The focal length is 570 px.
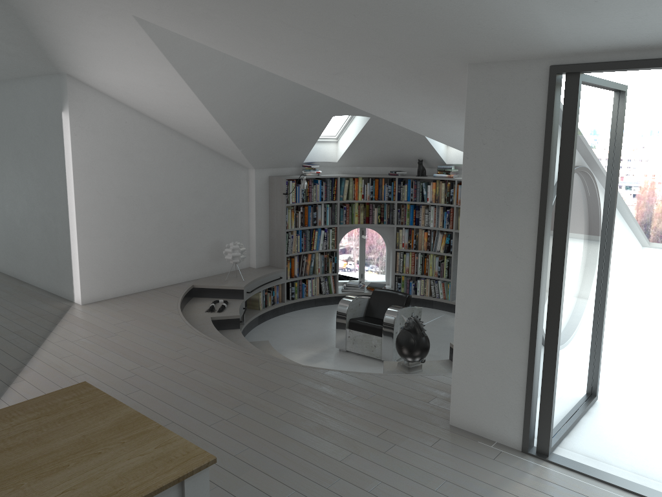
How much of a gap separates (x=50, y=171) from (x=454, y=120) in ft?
15.9

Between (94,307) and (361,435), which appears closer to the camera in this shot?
(361,435)

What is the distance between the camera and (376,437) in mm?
3853

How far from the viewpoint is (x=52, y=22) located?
489 centimetres

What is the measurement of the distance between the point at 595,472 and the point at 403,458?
115cm

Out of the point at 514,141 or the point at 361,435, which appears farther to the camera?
the point at 361,435

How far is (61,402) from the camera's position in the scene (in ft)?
8.49

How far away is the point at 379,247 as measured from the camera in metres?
26.1

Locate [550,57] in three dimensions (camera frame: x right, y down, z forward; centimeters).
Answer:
(126, -100, 329)

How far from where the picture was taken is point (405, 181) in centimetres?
912

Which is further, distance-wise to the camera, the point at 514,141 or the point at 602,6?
the point at 514,141

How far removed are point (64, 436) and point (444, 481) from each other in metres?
2.14

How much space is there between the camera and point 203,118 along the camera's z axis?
6.49 meters

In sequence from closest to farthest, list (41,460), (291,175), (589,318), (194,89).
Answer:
(41,460)
(194,89)
(291,175)
(589,318)

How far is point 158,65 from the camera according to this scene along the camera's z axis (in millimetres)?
5189

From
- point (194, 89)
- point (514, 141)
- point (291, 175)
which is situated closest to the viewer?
point (514, 141)

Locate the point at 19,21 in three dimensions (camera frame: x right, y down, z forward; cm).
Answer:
(-276, -186, 507)

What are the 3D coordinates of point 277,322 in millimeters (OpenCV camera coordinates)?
(-778, 1314, 8258)

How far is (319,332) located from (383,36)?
5.04 m

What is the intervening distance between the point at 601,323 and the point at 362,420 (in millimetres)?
1926

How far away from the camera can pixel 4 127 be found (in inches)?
295

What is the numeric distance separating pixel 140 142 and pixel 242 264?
2.41 meters

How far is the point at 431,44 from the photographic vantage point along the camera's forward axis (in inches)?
139
